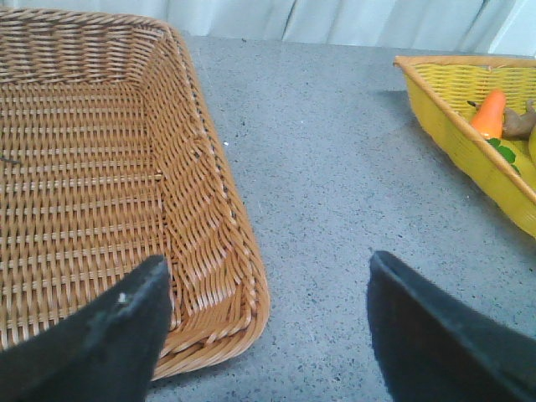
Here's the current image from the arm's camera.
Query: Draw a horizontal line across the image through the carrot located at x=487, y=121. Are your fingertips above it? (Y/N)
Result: N
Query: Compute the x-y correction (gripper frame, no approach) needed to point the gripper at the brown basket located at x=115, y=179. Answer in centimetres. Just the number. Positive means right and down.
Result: (-11.6, 3.9)
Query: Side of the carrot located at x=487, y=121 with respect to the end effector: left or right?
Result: right
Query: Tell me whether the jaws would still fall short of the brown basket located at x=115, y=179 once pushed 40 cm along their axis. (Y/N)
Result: N
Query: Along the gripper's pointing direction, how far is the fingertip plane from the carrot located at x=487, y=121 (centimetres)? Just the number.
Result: 37.0
